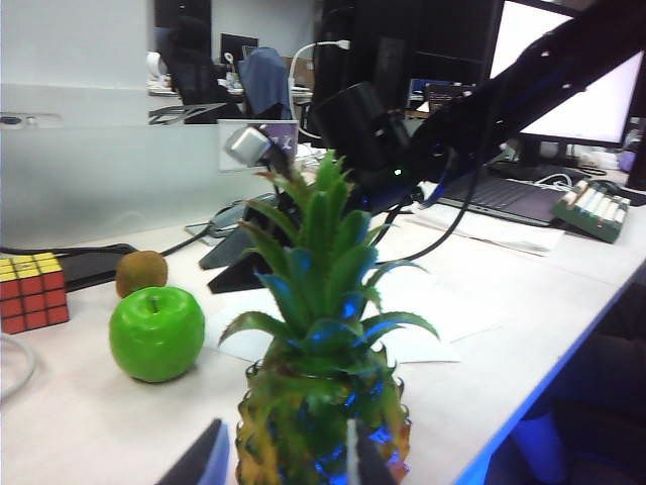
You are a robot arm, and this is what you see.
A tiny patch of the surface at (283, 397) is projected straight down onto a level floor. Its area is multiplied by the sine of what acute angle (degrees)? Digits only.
35
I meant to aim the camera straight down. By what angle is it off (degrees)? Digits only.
68
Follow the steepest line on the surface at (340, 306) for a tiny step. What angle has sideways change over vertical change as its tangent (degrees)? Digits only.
0
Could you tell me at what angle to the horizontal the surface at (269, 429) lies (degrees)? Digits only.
77
